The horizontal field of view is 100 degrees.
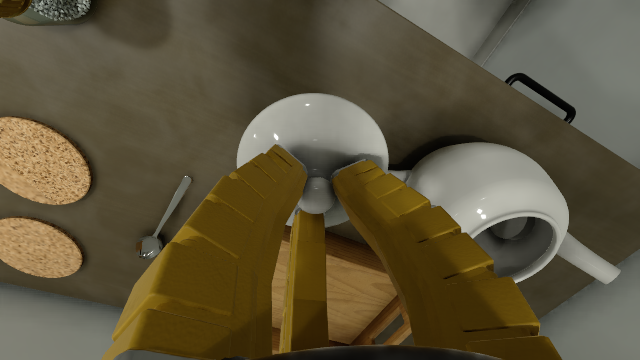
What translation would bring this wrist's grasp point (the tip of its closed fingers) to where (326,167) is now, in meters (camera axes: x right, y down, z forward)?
(0.006, -0.013, 0.004)

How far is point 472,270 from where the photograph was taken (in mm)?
68

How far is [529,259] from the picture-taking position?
26.1 centimetres

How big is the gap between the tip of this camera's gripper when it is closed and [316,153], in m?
0.020

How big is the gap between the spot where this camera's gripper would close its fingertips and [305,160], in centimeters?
1.7

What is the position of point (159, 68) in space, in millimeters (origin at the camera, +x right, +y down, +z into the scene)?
(-144, -100, 244)

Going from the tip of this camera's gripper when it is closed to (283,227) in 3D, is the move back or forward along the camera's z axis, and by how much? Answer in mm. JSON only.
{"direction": "back", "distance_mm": 52}

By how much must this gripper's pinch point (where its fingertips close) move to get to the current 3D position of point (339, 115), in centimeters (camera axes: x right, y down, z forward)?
(1.2, -3.8, -0.1)

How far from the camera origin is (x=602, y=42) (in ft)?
1.941

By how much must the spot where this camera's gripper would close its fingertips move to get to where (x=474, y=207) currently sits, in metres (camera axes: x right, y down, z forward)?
(0.121, 0.015, 0.073)

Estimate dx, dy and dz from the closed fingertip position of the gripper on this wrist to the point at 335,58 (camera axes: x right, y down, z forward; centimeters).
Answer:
(1.6, -11.7, 11.2)

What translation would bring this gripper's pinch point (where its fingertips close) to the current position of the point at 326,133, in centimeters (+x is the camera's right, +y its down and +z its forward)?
(0.6, -2.9, -0.1)

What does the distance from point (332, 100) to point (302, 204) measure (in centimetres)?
5.3

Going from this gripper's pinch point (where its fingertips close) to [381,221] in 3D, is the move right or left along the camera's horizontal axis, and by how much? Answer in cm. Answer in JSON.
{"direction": "right", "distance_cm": 2.3}

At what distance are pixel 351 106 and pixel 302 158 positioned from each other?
36 millimetres

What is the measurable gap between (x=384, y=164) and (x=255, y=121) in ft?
0.242

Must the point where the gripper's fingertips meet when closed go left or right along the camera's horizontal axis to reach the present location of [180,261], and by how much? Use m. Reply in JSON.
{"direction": "left", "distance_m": 0.023}

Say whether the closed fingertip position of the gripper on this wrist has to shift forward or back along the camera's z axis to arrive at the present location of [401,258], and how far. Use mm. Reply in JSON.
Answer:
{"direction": "back", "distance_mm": 57}

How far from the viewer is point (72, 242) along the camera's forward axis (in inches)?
13.02

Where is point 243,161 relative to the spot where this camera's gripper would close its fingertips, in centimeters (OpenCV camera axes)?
(-3.9, -1.6, 1.1)
